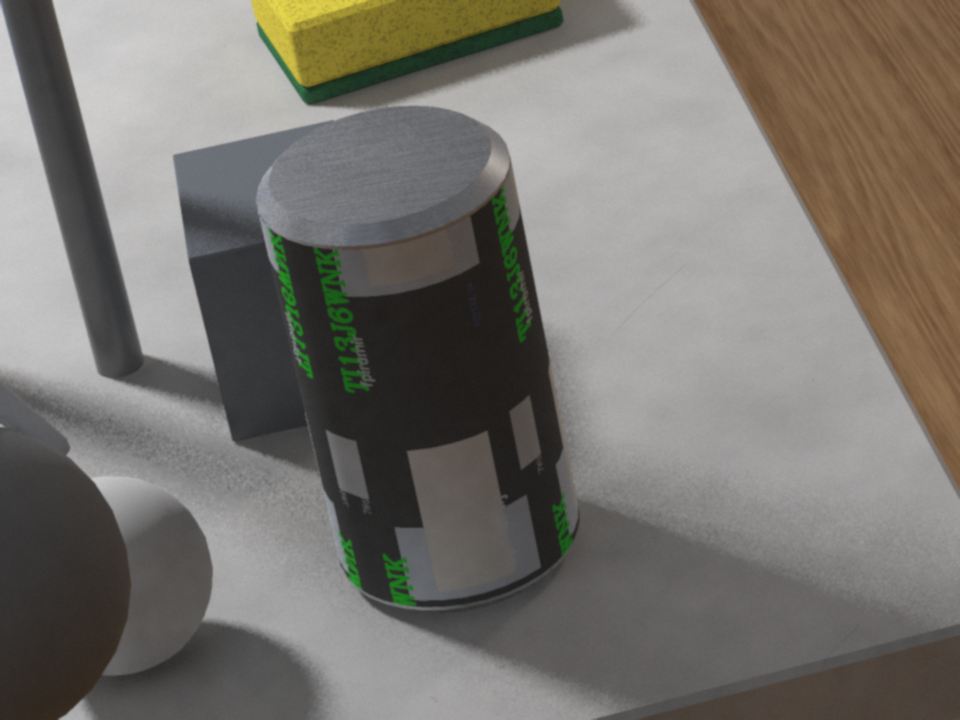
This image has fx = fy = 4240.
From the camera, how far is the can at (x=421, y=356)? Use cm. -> 107.6
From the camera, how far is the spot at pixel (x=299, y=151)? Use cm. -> 109.5
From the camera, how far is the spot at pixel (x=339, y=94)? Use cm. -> 137.2
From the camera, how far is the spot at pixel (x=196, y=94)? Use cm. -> 139.1
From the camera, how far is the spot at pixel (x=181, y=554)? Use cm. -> 110.2
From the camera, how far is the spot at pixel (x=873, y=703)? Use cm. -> 108.7
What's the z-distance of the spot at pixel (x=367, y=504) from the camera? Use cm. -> 110.7
